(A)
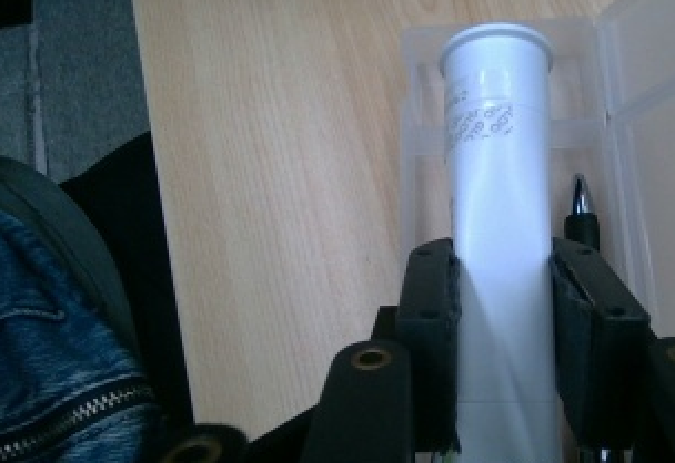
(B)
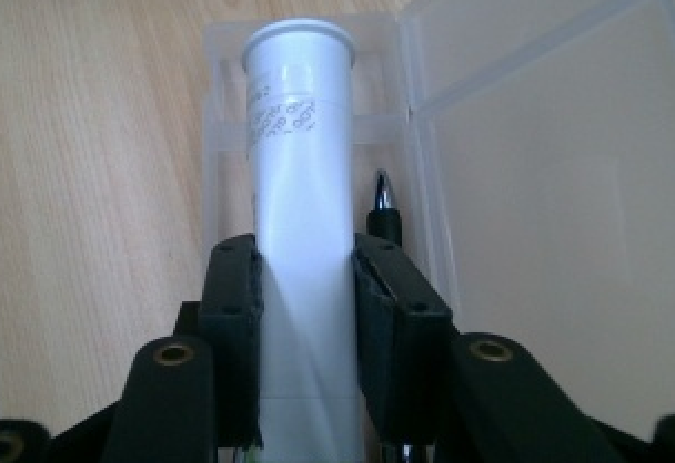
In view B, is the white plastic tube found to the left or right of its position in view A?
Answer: left
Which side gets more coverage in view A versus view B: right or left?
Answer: left
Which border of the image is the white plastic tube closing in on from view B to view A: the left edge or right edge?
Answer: right edge
